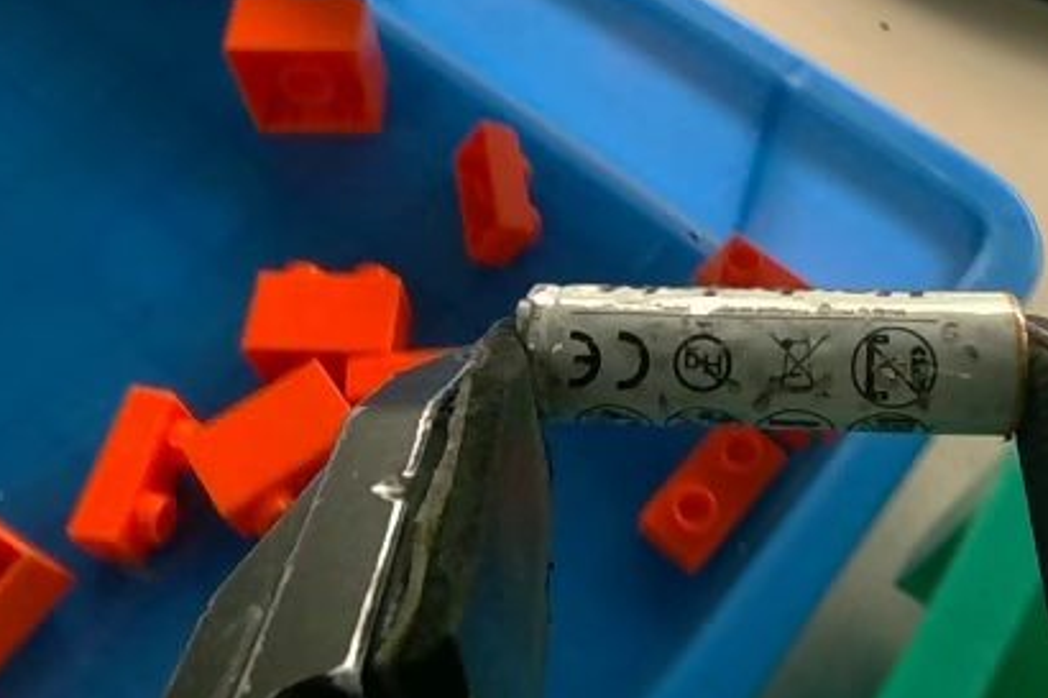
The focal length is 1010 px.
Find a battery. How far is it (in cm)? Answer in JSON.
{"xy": [770, 359], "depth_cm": 9.6}
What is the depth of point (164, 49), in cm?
25.3
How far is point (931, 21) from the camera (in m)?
0.283
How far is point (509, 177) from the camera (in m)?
0.225
